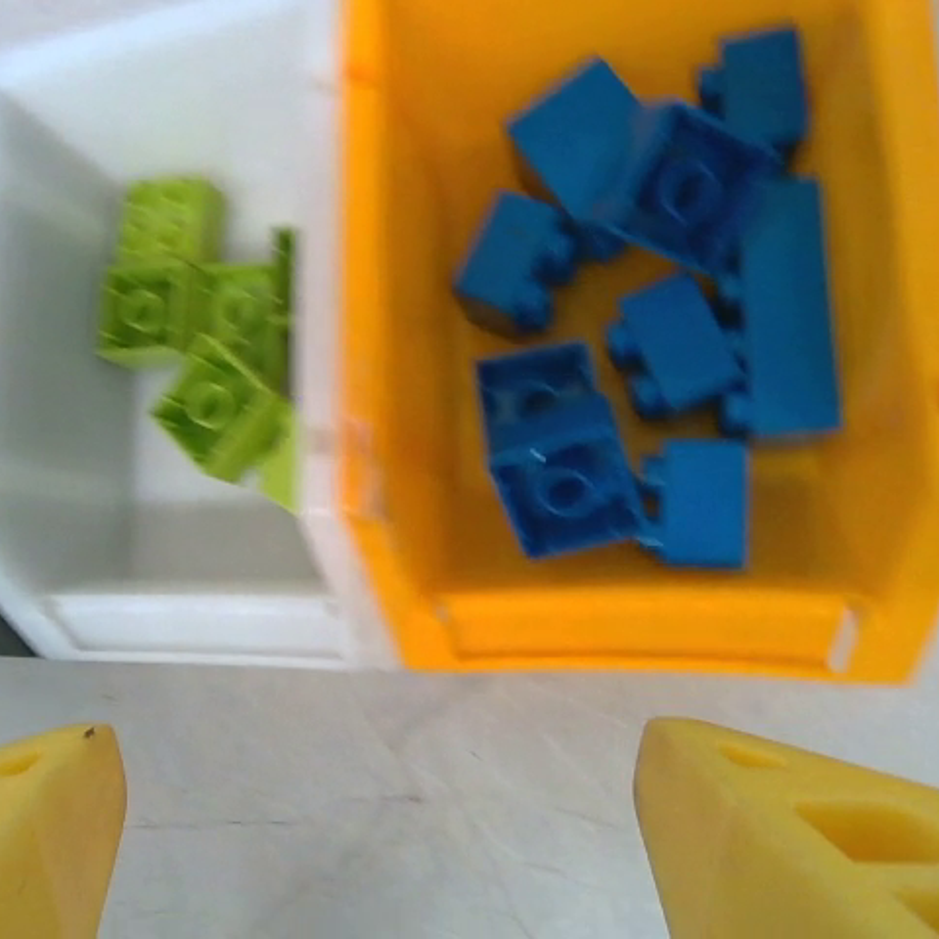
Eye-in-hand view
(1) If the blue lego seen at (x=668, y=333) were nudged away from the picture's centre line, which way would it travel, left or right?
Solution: right
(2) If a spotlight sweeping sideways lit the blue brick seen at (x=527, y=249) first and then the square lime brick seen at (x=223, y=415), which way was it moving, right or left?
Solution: left
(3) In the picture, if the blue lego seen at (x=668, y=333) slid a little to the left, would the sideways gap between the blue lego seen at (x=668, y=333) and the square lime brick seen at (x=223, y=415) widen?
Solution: no
